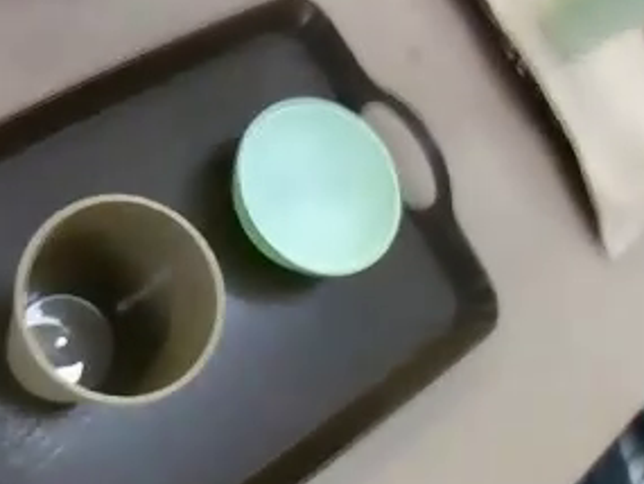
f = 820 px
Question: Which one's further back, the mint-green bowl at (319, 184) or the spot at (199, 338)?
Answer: The mint-green bowl at (319, 184).

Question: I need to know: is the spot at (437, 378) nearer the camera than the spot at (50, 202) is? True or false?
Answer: False.

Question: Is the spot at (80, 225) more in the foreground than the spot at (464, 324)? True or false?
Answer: True.

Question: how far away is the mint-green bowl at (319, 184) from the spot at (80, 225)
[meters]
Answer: 0.197 meters.

